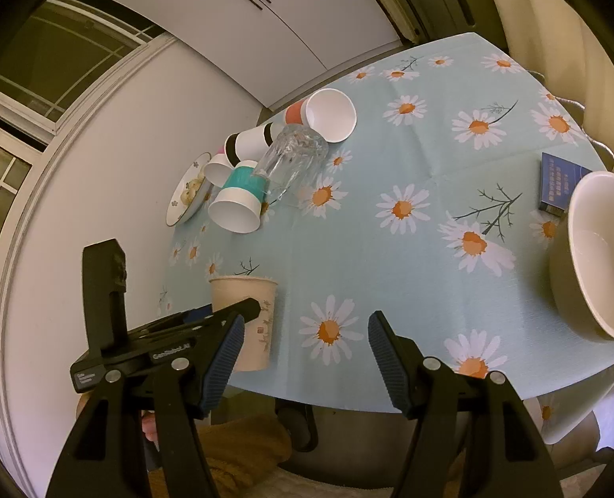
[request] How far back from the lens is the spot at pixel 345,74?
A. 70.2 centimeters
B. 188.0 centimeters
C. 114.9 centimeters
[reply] C
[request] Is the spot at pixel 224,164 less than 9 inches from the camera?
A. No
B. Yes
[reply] A
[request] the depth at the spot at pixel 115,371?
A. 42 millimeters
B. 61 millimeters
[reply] B
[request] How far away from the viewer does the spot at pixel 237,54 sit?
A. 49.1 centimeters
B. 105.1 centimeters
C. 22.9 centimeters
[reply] B
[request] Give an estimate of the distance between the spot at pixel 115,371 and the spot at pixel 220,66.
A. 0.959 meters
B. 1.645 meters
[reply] B
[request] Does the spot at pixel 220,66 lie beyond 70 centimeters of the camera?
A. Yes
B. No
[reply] A
